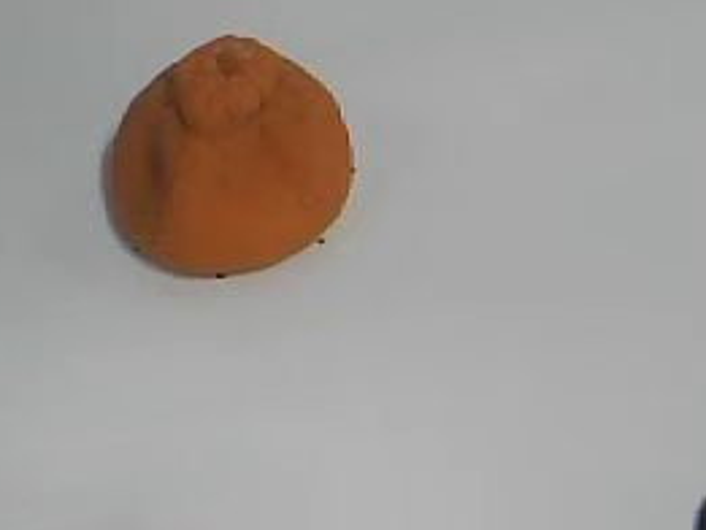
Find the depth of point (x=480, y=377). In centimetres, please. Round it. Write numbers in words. forty-four centimetres
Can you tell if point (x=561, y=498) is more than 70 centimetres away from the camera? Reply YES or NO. NO
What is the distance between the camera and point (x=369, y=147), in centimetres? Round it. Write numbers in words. fifty-one centimetres
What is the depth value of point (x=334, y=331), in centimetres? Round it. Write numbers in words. forty-five centimetres
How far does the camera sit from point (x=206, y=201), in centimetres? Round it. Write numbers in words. forty-five centimetres
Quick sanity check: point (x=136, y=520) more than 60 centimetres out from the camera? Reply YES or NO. NO
